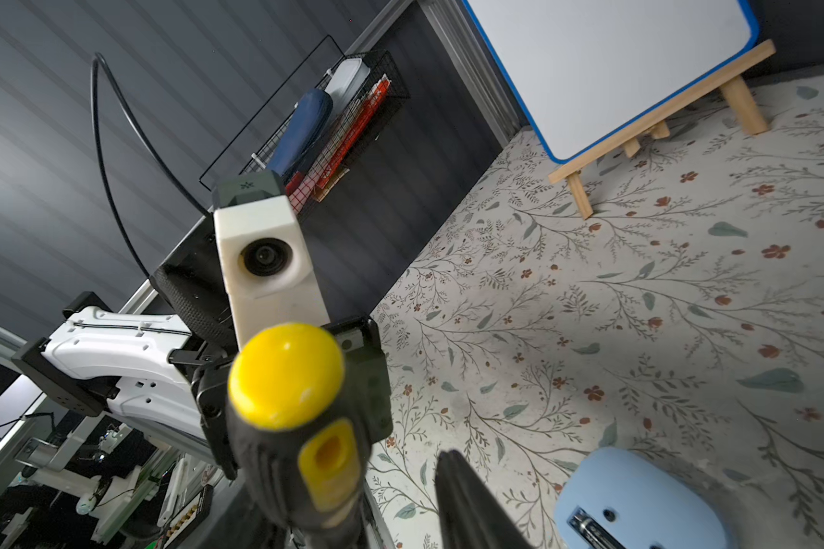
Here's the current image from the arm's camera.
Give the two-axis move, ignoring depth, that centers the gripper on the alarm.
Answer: right: 0.204 m and down: 0.153 m
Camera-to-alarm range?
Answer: approximately 0.239 m
